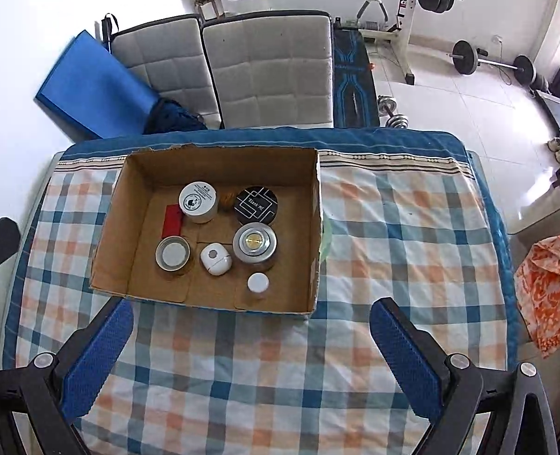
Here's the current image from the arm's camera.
1. Based on this photo, what's the distance between the spot at column 397, row 44 and the spot at column 438, row 93 in mm? Roughly is fine.
About 500 mm
2. At which pixel can you see a white egg-shaped case, and how far away, in mm?
column 216, row 258, 455 mm
3. At which pixel can you see a white jar, and how far away, in mm?
column 198, row 201, 476 mm
4. Point to a grey-lidded tin.
column 172, row 256
